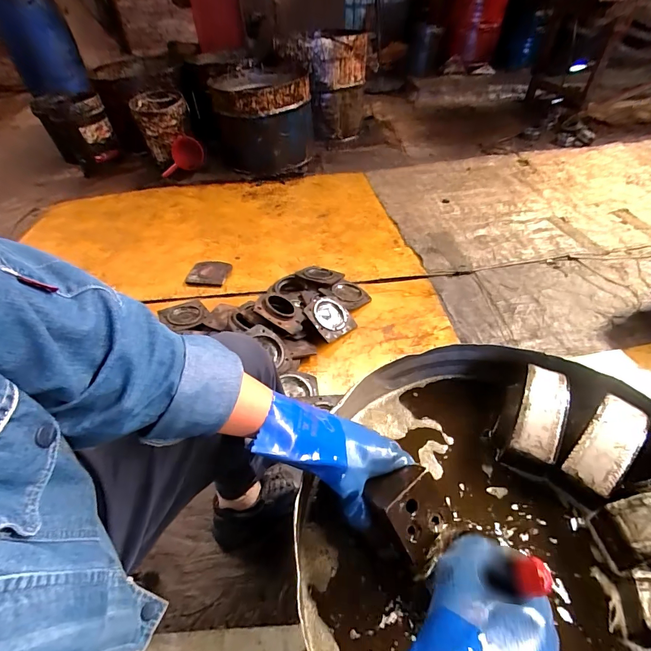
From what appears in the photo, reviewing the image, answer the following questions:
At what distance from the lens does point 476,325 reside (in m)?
1.23

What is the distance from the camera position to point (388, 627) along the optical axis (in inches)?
16.83

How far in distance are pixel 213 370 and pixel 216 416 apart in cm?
4.7

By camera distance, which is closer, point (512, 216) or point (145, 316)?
point (145, 316)

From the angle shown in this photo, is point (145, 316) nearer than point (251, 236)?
Yes

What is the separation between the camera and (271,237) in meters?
1.76

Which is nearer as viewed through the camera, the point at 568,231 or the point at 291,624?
the point at 291,624

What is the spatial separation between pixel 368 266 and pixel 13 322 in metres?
1.33

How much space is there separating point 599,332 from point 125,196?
8.777 ft

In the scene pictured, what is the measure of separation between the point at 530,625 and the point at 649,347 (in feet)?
3.93

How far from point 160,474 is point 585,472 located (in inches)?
21.38

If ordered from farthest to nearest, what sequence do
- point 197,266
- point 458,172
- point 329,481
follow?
point 458,172
point 197,266
point 329,481

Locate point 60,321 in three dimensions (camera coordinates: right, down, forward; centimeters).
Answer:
(-18.8, -0.3, 26.1)

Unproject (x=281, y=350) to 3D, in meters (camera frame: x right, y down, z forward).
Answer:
(-0.124, 0.071, 1.028)

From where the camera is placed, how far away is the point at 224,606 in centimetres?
68.8

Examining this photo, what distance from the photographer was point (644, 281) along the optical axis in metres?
1.37

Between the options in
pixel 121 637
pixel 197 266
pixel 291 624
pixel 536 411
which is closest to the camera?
pixel 121 637

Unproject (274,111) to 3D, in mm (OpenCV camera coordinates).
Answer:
(-342, -1423, 2448)

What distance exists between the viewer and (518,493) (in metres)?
0.53

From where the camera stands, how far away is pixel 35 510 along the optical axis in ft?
0.81

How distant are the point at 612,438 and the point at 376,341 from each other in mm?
721

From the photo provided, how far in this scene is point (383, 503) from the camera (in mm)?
413

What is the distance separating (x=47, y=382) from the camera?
0.25 m
